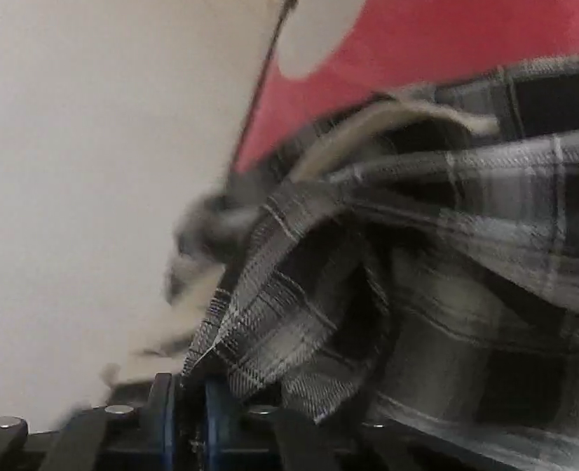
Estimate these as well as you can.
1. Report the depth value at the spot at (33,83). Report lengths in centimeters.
approx. 82.9 centimeters
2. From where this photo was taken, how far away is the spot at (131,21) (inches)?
approx. 36.6 inches
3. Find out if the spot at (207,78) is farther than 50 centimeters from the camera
yes
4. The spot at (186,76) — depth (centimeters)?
approx. 102.5 centimeters
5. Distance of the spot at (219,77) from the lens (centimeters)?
approx. 107.0 centimeters
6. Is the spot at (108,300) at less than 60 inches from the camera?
yes
